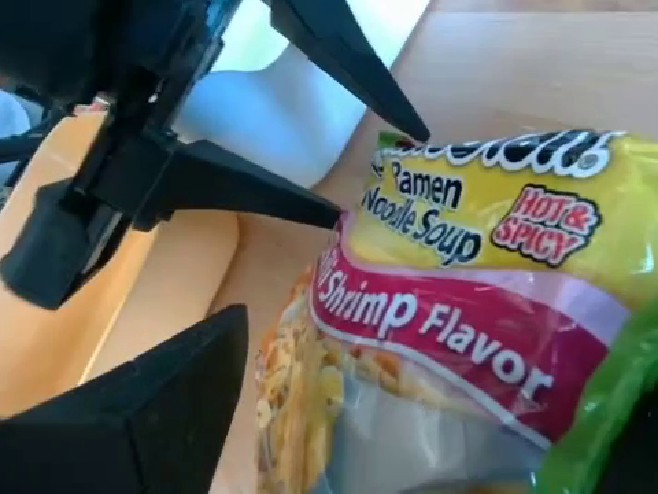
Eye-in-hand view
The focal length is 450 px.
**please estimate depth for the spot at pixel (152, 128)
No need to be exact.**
around 5 inches

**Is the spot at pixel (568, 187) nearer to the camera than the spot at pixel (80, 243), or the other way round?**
the spot at pixel (568, 187)

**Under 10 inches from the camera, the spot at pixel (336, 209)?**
yes

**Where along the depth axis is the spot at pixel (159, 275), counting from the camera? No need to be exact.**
around 8 inches

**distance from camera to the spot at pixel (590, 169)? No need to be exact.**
around 3 inches

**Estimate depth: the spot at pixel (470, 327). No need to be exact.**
around 3 inches

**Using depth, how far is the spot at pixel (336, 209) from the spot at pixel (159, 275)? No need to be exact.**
around 4 inches

